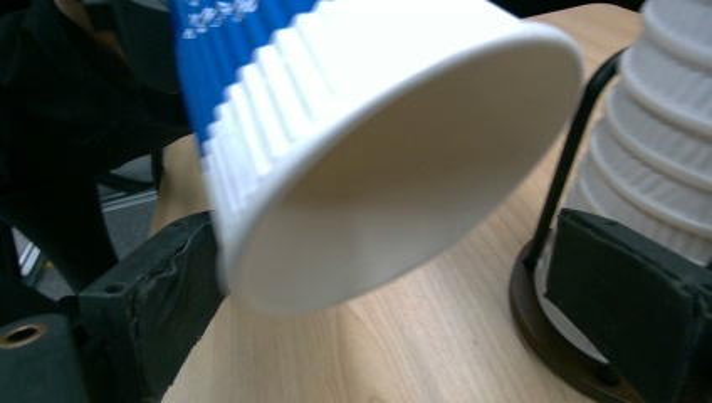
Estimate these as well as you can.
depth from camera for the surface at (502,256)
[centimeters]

About 22.8 centimeters.

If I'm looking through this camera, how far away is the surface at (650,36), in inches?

I'd estimate 4.1 inches.

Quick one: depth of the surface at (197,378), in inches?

Depth: 7.5 inches.

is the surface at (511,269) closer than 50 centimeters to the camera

yes

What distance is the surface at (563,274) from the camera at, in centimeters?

8.5 centimeters or so.

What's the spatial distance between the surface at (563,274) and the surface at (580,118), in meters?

About 0.085 meters apart.

